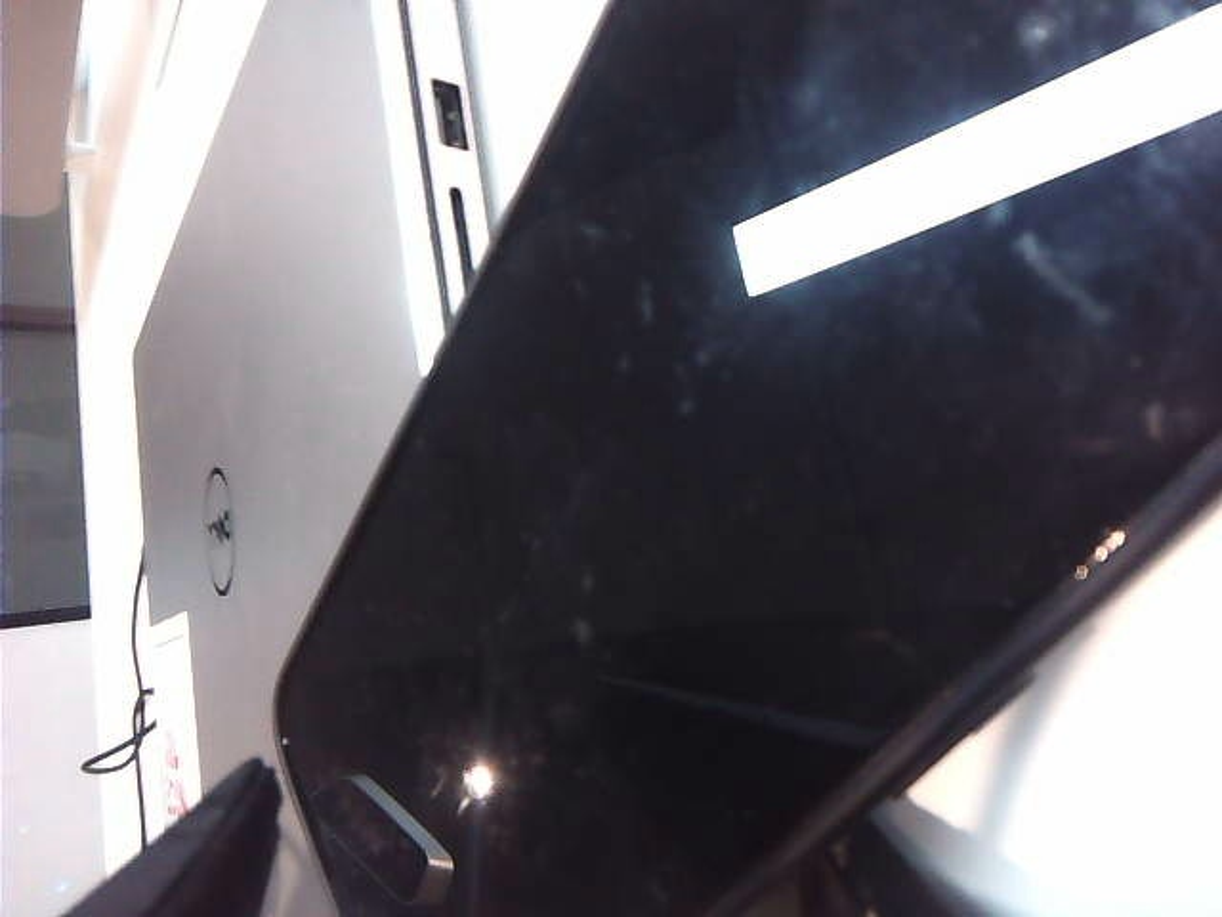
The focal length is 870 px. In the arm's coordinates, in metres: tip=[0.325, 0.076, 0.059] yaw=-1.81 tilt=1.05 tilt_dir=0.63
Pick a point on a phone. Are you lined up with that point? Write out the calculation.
Phone: at (816, 400)
Going straight down, the gripper lands at: (606, 779)
Error right in the picture ≈ 0.027 m
Error up in the picture ≈ 0.043 m
Picture right, in the arm's axes = (cos(yaw), sin(yaw)) = (cos(-1.81), sin(-1.81)) = (-0.237, -0.972)
Picture up, in the arm's axes = (-sin(yaw), cos(yaw)) = (0.972, -0.237)
Move = error right * picture right + error up * picture up = 0.027 * (-0.237, -0.972) + 0.043 * (0.972, -0.237) = (0.035, -0.036) m
Goal = tip + move = (0.325, 0.076) + (0.035, -0.036) = (0.360, 0.040) m
Distance to move = sqrt(0.035^2 + (-0.036)^2) = 0.050 m
Lined up (within 0.02 m)? 0.050 >= 0.02, so no
